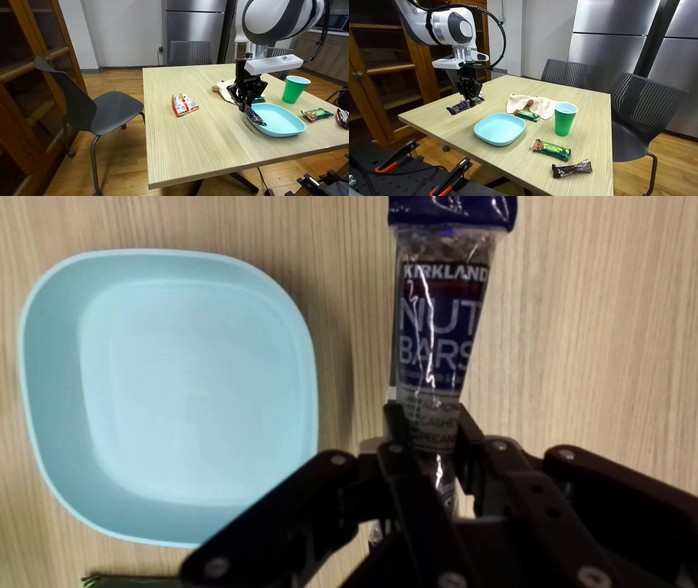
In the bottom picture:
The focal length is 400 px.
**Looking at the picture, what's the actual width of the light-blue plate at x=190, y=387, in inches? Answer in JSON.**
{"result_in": 7.0}

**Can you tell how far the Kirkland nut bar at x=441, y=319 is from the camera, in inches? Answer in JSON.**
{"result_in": 5.3}

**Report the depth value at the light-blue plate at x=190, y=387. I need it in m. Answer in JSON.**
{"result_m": 0.271}

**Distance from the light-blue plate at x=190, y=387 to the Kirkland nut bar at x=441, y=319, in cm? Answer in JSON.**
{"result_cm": 19.7}

